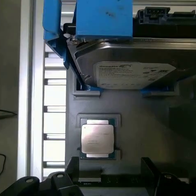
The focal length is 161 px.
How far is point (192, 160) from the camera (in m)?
0.217
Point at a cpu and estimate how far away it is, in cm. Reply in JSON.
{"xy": [97, 139], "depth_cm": 20.5}
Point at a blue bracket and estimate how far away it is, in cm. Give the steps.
Position in the image: (105, 20)
Edges: (74, 19), (132, 19)
Size in the image = 132 - 74 = 58 px
Real size: about 2.6 cm
Distance from the camera = focal length * real size / size in the image = 161 * 2.6 / 58 = 7.2 cm
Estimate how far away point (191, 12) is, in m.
0.078
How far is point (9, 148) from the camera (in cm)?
102.1
